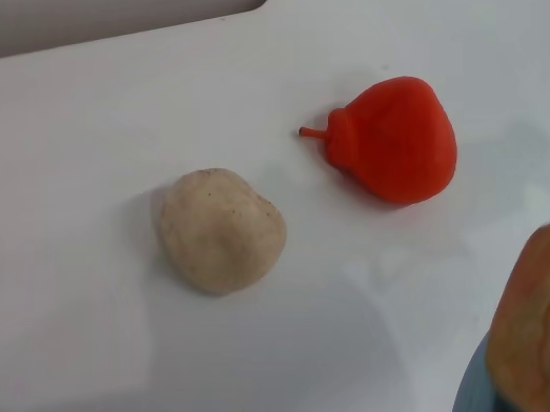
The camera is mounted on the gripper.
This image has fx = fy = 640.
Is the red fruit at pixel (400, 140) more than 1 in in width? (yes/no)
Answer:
yes
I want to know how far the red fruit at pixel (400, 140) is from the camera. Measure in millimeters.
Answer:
394 mm
